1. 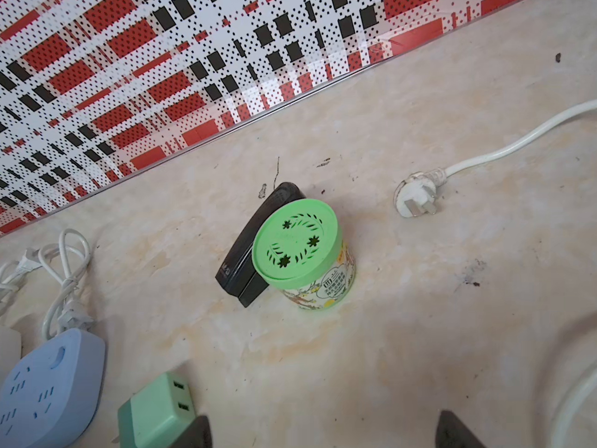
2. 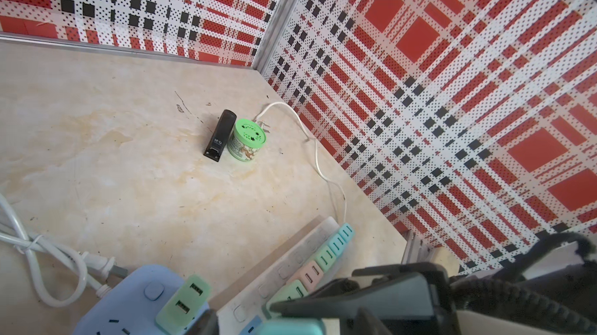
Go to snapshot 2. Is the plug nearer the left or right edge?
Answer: left
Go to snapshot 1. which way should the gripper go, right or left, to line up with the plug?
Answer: right
